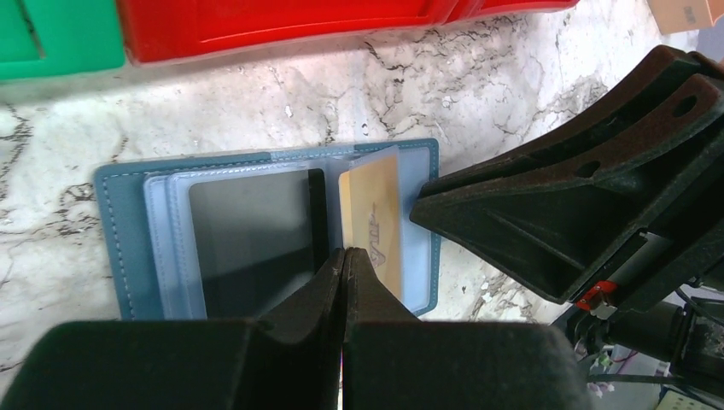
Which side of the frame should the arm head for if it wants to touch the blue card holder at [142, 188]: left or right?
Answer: left
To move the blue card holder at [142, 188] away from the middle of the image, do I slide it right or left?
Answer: left
